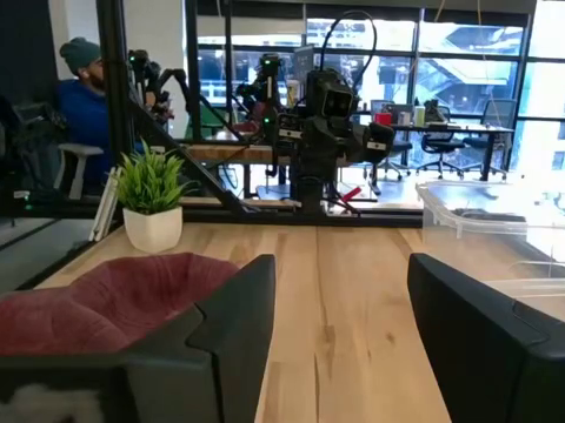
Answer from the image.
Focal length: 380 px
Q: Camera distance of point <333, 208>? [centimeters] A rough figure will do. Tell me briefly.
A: Point <333, 208> has a depth from the camera of 78 centimeters.
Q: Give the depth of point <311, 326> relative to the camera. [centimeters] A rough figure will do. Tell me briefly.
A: From the viewpoint of this photo, point <311, 326> is 43 centimeters away.
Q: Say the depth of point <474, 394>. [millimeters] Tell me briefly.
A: The z-distance from the camera to point <474, 394> is 71 millimeters.
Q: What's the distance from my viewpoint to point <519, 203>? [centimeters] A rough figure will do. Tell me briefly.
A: Measured from the camera, point <519, 203> is 48 centimeters away.
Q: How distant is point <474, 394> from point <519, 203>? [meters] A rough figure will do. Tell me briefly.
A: Measured in 3D, the distance from point <519, 203> to point <474, 394> is 0.50 meters.
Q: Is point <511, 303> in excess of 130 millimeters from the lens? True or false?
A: false
